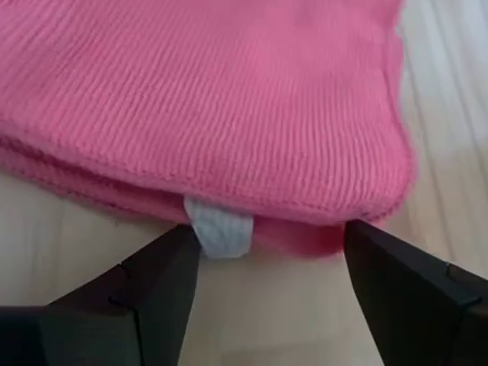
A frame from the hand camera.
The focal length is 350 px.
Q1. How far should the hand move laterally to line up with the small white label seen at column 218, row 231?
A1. left 1.8 cm

